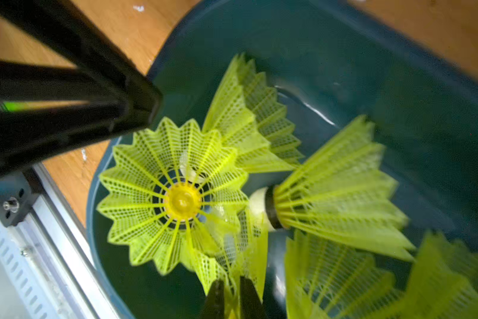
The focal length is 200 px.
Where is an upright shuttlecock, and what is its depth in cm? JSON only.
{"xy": [181, 200], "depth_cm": 11.9}
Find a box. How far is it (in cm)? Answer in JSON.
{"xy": [400, 46], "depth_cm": 6.1}
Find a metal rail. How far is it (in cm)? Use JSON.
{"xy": [39, 247], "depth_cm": 22.4}
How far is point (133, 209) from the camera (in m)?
0.112
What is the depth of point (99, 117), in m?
0.065
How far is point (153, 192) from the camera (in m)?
0.112
